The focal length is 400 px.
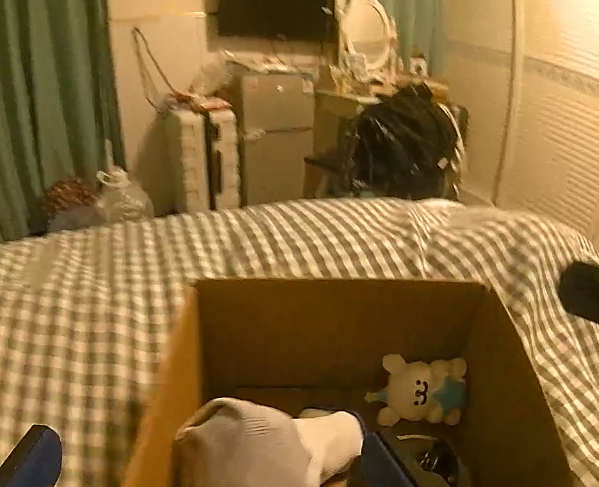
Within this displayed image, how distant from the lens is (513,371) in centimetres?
21.6

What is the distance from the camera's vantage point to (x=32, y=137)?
5.732 ft

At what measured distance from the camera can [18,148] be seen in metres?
1.701

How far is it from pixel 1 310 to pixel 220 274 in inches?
8.75

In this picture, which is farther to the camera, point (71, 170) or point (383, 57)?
point (383, 57)

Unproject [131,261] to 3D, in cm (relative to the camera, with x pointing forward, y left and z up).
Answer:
(40.1, 18.2, -1.6)

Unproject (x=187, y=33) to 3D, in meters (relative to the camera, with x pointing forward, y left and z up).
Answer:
(1.869, 0.524, 1.166)

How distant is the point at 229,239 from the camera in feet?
1.534

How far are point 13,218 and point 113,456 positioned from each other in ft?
7.052

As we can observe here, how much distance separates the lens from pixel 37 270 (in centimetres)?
35.4

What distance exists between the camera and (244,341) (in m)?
0.280

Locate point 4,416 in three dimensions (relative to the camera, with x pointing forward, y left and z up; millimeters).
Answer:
(208, 214, -121)

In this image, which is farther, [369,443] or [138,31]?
[138,31]

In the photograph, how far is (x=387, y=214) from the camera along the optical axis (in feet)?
1.734

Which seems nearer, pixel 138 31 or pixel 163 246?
pixel 163 246

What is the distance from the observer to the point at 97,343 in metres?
0.286

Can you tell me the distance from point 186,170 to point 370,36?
1.532 m

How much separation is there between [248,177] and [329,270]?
162.5 centimetres

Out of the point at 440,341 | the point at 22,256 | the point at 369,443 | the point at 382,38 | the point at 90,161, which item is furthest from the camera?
the point at 382,38

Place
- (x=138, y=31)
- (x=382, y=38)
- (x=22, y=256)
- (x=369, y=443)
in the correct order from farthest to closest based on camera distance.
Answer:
(x=382, y=38)
(x=138, y=31)
(x=22, y=256)
(x=369, y=443)

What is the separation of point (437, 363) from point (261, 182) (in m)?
1.790

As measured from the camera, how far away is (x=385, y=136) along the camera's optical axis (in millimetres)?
1353

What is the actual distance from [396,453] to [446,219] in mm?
485
